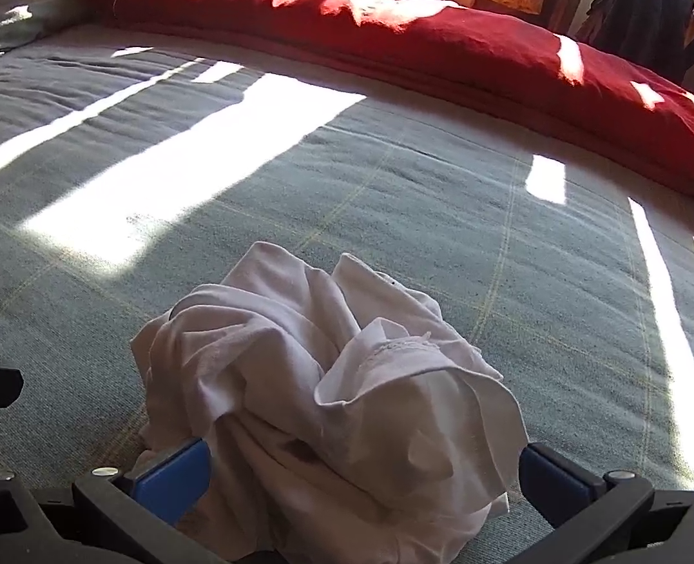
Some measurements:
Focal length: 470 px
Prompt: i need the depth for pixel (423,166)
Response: Roughly 57.0cm from the viewpoint.

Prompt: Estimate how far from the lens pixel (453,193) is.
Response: Around 53.2cm.

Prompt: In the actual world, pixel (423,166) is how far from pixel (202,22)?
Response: Approximately 66.1cm.

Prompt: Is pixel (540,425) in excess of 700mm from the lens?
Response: No.

